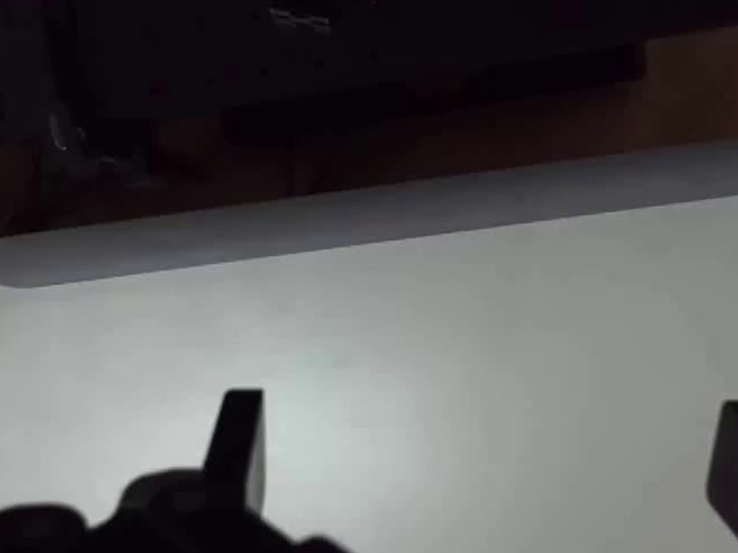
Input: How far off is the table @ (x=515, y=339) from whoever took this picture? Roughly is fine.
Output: 527 mm.
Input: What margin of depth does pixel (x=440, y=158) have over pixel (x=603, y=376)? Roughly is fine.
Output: 676 mm.
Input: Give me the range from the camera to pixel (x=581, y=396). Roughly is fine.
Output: 530 mm.
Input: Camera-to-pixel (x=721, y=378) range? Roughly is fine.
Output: 527 mm.
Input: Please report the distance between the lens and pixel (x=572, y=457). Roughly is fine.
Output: 534 mm.
